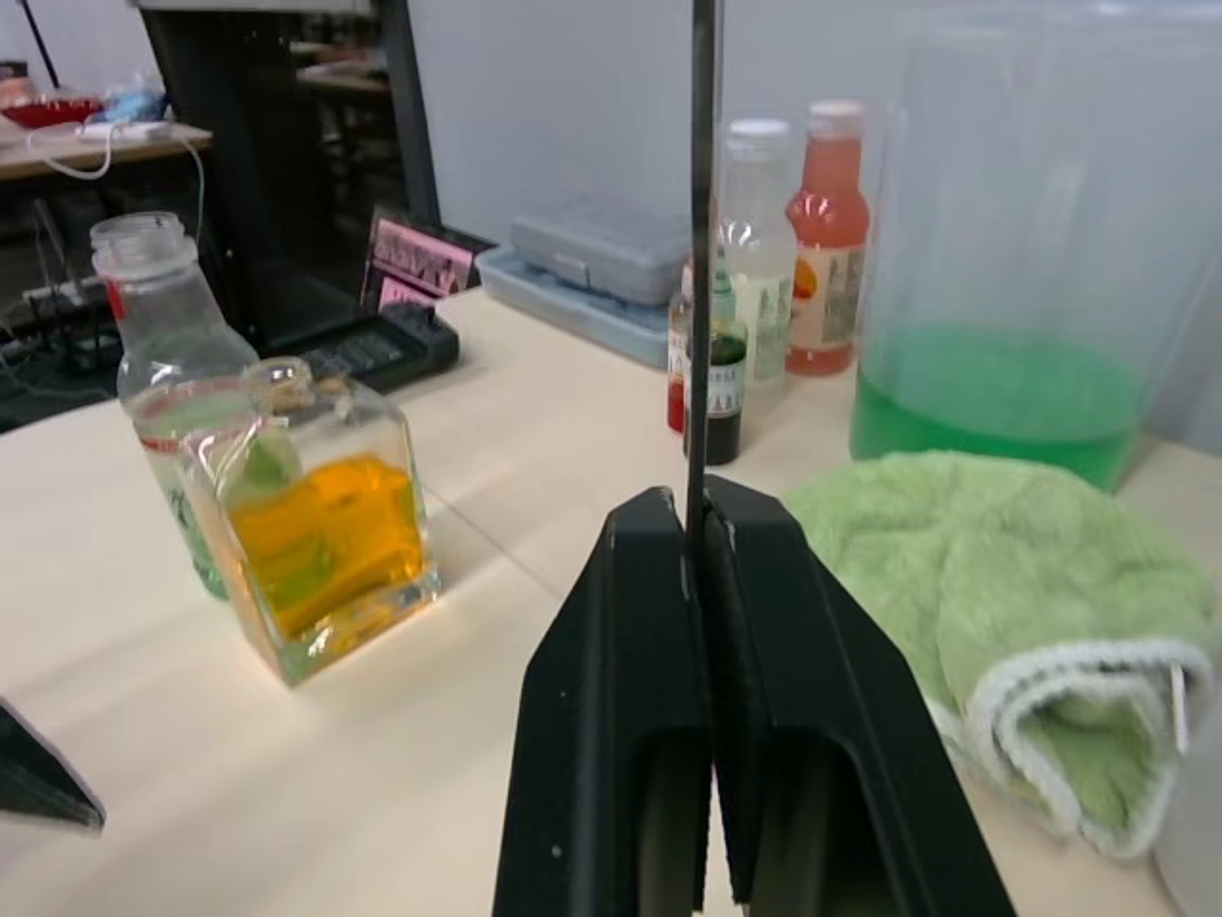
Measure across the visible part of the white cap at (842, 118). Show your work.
Physical size ~ 3.8 cm
Edge pixels: (810, 118), (863, 118)
Size in pixels = 863 - 810 = 53 px
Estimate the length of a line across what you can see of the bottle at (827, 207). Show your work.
Physical size ~ 20.5 cm
Edge pixels: (827, 102), (827, 373)
Size in pixels = 373 - 102 = 271 px
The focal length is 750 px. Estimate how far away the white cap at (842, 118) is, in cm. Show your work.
Distance = focal length * physical size / size in pixels = 750 * 3.8 / 53 = 53.8 cm
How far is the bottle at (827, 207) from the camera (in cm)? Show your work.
Distance = focal length * physical size / size in pixels = 750 * 20.5 / 271 = 56.7 cm
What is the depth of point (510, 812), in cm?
5.8
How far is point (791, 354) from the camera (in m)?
0.603
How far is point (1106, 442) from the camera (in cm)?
43.6
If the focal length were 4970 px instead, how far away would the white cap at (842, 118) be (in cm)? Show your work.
Distance = focal length * physical size / size in pixels = 4970 * 3.8 / 53 = 356.3 cm
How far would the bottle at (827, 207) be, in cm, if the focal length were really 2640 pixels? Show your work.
Distance = focal length * physical size / size in pixels = 2640 * 20.5 / 271 = 199.7 cm
